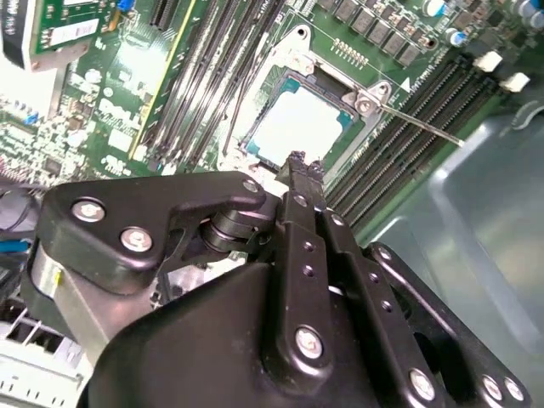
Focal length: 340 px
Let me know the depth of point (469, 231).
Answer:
Roughly 17.7 cm.
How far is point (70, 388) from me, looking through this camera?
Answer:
Somewhere near 24.9 cm.
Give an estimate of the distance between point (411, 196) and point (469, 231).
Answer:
They're about 5.7 cm apart.
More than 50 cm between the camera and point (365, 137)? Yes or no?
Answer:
no
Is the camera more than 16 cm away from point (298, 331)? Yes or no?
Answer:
no
